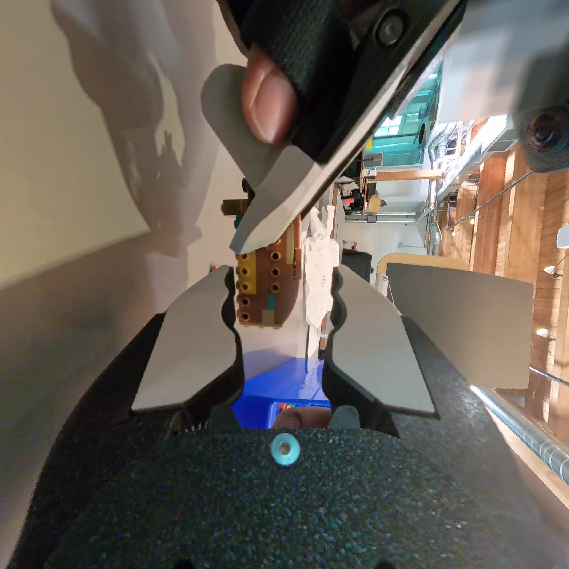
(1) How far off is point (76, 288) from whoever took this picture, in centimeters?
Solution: 9.7
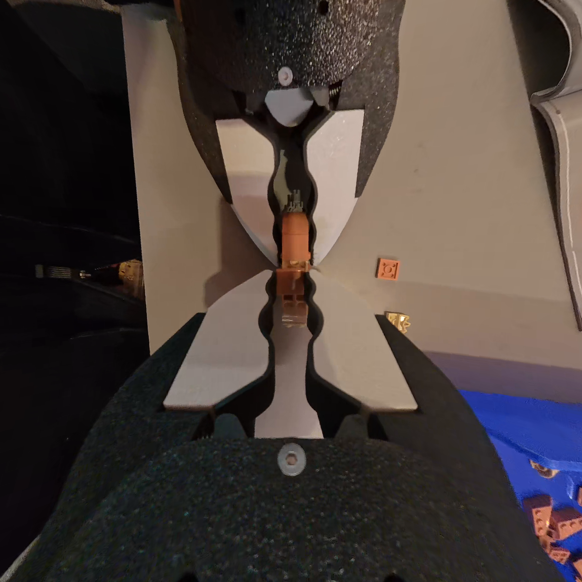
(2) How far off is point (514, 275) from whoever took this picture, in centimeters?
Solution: 20.2
